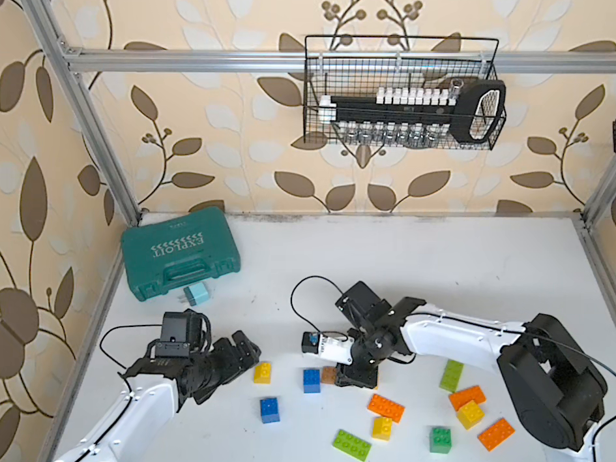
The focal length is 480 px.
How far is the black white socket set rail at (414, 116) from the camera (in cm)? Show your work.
Edge pixels: (412, 87), (416, 146)
True size ≈ 11.0 cm
Size in pixels = sqrt((416 - 412)^2 + (146 - 87)^2) = 59 px
Distance from the camera = focal length * true size / size in pixels = 480 * 11.0 / 59 = 89.5 cm
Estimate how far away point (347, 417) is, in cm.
89.5
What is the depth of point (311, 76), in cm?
95.7
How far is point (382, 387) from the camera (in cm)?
94.5
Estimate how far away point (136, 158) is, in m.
1.130
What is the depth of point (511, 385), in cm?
53.7
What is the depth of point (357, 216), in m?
1.245
